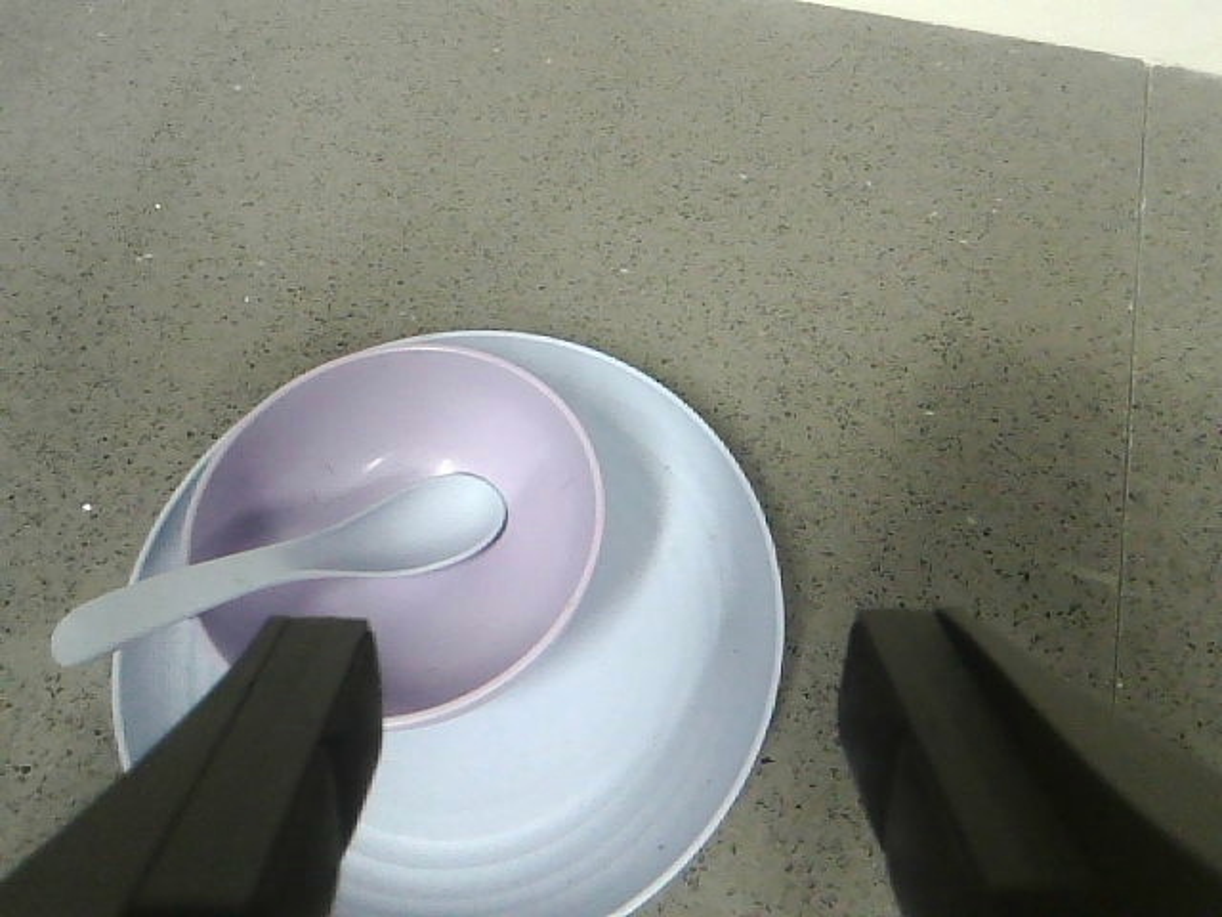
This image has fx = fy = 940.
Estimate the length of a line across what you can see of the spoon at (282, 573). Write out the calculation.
Physical span ≈ 15.1 cm
Edges: (53, 650), (502, 500)
Span in pixels = sqrt((502 - 53)^2 + (650 - 500)^2) = 473 px
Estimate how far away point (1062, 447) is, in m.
0.382
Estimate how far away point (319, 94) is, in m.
0.503
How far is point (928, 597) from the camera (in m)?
0.349
